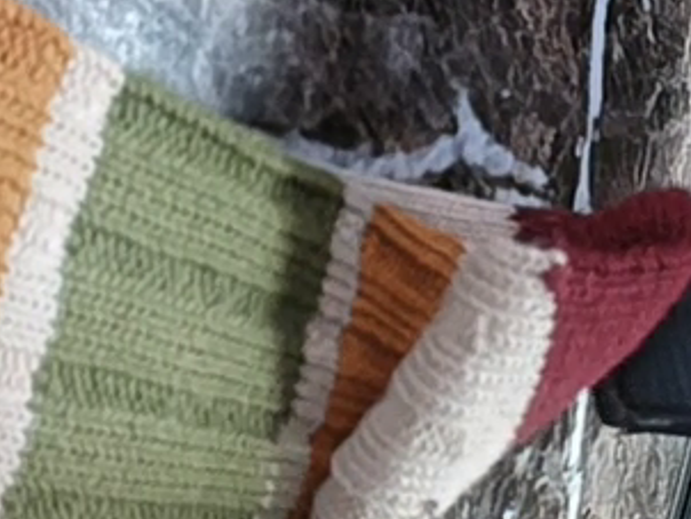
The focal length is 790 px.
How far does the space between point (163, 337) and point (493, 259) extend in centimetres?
3.2

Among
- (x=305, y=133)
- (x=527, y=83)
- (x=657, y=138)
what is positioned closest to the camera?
(x=305, y=133)

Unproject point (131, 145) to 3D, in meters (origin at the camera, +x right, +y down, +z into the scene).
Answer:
(-0.019, -0.010, 0.068)

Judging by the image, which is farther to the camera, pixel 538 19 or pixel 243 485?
pixel 538 19

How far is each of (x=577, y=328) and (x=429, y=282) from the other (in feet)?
0.052

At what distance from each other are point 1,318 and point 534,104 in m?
0.097

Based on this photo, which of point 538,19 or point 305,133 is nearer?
point 305,133

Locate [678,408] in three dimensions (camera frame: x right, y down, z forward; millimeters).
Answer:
(40, 19, 89)

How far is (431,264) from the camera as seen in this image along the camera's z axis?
8.0cm

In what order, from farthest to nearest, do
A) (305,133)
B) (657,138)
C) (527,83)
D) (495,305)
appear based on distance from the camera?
(657,138)
(527,83)
(305,133)
(495,305)

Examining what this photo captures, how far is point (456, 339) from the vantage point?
75 millimetres

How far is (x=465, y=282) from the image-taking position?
74mm

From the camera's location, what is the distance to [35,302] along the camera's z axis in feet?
0.209

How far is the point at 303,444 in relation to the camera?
0.089 metres

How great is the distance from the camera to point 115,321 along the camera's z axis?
0.229 ft

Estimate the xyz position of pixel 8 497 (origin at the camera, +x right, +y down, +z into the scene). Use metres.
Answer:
(-0.030, 0.022, 0.064)

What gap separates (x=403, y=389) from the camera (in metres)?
0.079

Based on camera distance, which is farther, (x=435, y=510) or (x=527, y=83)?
(x=527, y=83)

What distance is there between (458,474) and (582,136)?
0.084m

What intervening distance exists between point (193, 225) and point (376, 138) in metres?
0.037

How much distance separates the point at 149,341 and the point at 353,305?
0.082 feet

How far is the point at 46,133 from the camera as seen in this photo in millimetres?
62

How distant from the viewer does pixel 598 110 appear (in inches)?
5.77
